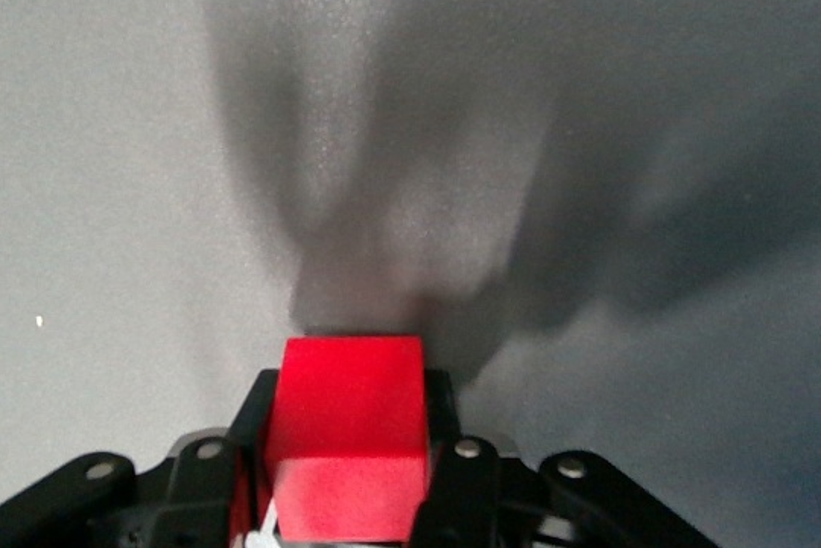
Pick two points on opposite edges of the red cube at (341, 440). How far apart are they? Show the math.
True size ≈ 3.5 cm
Opposite edges: (266, 440), (429, 440)
Apparent size = 429 - 266 = 163 px
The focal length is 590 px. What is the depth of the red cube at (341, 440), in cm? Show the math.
Distance from the camera = focal length × true size / apparent size = 590 × 3.5 / 163 = 12.7 cm
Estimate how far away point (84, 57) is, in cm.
12.1
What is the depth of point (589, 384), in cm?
15.3
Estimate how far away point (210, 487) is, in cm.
10.6
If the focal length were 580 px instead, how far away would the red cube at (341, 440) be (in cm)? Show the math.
Distance from the camera = focal length × true size / apparent size = 580 × 3.5 / 163 = 12.5 cm
